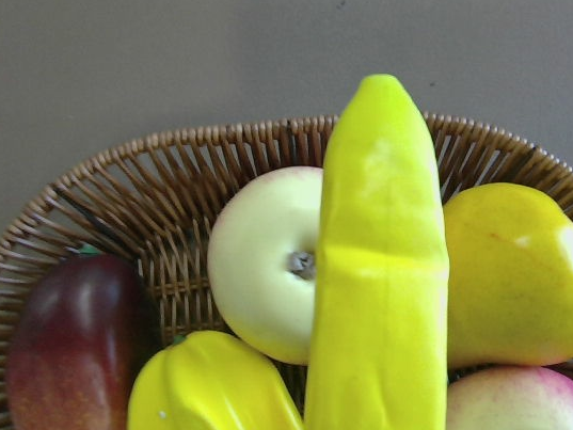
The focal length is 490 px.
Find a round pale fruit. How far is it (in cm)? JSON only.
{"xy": [264, 234], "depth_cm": 20.1}
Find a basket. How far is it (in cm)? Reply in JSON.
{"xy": [145, 201], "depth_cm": 24.8}
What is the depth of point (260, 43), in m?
0.300
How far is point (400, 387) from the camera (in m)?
0.078
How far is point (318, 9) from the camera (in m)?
0.298
